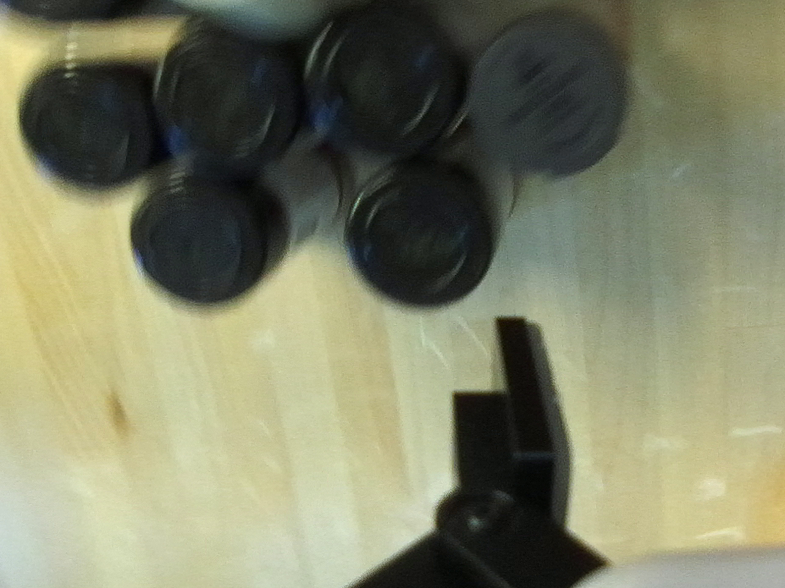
Prompt: Suppose something hits the black-capped jar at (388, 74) on the side next to the dark grey lid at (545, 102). Does the black-capped jar move right or left in the image? Answer in JSON.
Response: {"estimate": "left"}

Prompt: To crop this photo so the dark grey lid is cut out but the black-capped jar stays in, which side should be trimmed: right or left? Answer in JSON.
Response: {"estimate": "right"}

